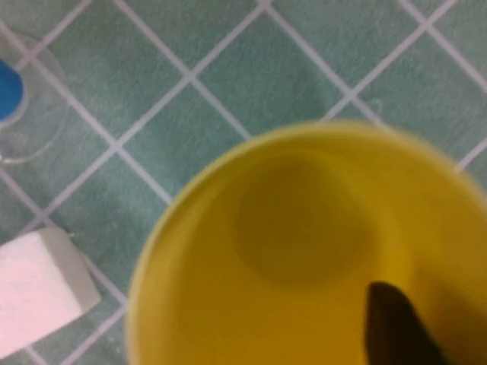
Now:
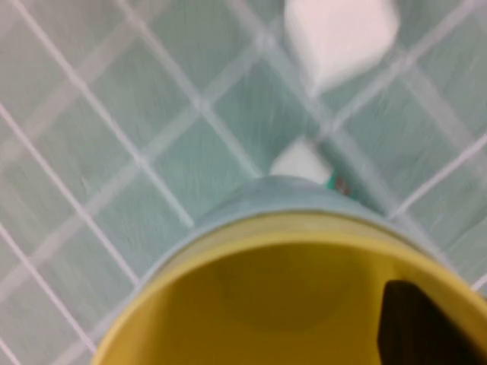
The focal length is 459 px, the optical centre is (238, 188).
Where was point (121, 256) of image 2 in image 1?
out of view
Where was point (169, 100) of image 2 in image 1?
out of view
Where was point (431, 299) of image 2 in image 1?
on the gripper
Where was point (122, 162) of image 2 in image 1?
out of view
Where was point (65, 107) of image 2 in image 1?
out of view
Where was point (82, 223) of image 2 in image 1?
out of view
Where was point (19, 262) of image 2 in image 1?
out of view
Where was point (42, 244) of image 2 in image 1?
out of view
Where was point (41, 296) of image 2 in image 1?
out of view
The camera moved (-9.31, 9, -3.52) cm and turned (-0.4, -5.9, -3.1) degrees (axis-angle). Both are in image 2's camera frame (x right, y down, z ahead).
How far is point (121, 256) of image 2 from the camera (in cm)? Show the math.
In image 1: out of view, so can't triangulate
Depth: about 25.0 cm
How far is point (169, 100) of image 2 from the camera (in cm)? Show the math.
In image 1: out of view, so can't triangulate
Depth: about 24.1 cm
